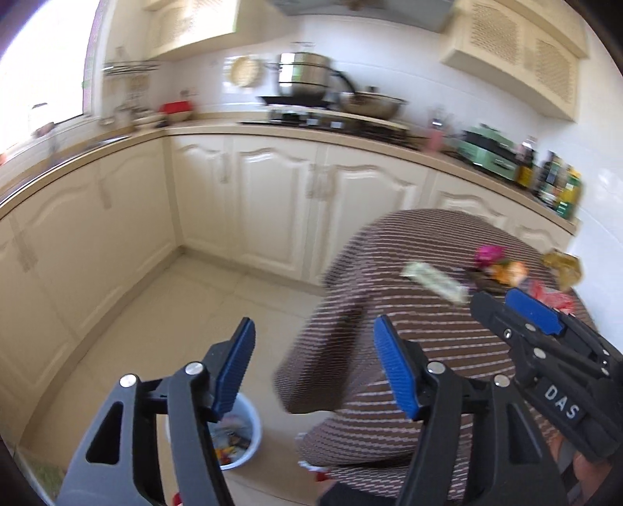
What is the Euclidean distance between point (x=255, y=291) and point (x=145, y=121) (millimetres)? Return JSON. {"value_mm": 1323}
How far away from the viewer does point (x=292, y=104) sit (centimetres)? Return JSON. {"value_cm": 91.1}
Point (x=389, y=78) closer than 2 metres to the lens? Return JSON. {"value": true}
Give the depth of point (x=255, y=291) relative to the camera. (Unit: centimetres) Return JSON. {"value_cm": 121.6}
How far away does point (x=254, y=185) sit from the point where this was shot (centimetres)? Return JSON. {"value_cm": 97.2}
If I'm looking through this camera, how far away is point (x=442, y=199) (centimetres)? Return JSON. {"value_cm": 77.6}
